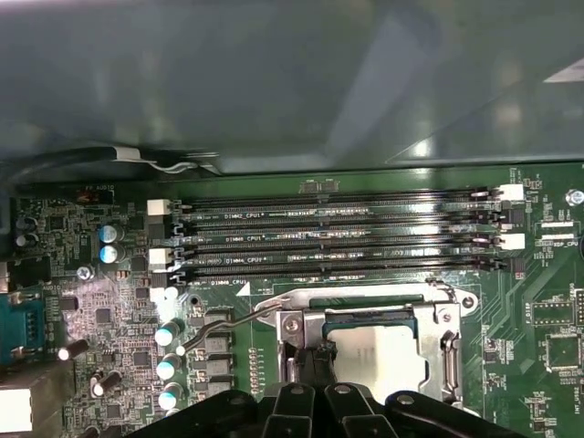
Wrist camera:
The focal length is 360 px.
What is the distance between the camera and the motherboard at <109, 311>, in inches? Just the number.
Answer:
6.6
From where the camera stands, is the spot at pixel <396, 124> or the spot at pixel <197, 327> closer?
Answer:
spot at pixel <396, 124>
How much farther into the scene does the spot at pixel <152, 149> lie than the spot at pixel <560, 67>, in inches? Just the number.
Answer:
2.5
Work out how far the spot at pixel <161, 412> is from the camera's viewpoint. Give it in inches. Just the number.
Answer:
6.5
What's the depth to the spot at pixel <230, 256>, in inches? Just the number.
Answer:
6.6
